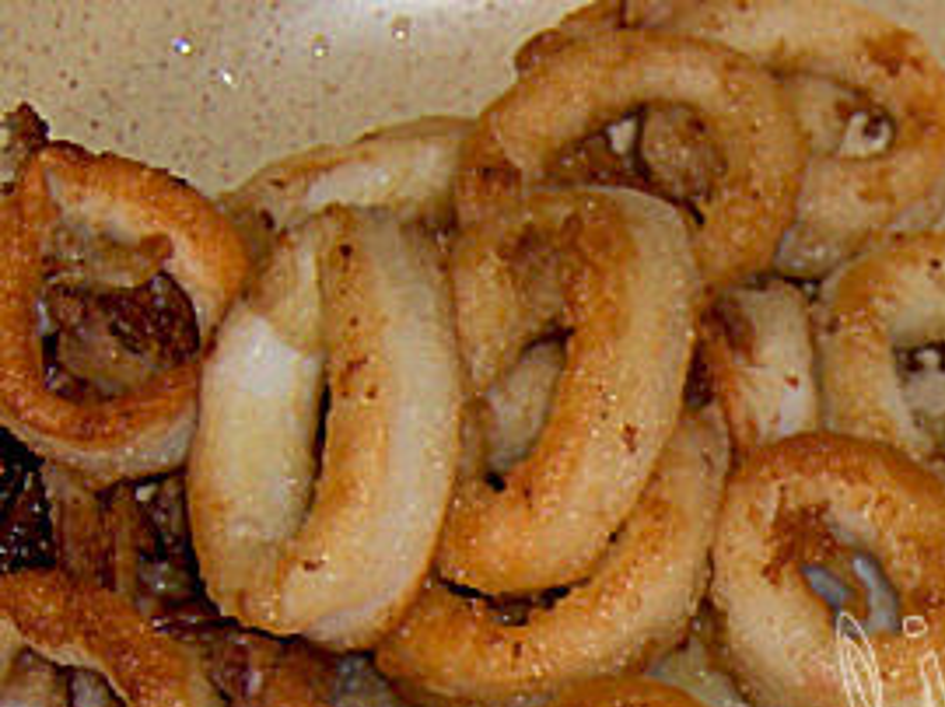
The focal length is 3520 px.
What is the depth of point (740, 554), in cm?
40.4
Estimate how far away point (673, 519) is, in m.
0.403
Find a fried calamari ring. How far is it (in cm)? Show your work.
Location: (372, 449)
Edge pixels: (295, 631), (365, 211)
Apparent size = sqrt((365 - 295)^2 + (631 - 211)^2) = 426 px
Real size: about 4.8 cm
Depth = focal length * real size / apparent size = 3520 * 4.8 / 426 = 39.7 cm
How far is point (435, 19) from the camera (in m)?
0.484
